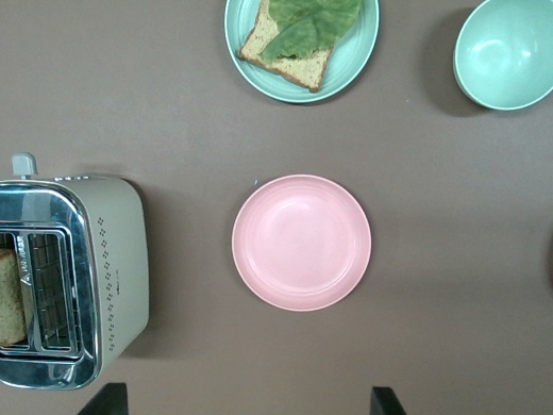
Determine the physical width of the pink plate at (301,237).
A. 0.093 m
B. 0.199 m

B

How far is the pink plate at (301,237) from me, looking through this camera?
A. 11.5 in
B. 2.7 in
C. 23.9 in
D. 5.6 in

C

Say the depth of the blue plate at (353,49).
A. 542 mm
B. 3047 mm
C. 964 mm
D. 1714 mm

A

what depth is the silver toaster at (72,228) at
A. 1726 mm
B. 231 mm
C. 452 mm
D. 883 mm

C

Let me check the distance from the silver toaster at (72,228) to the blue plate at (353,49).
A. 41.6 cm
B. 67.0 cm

A

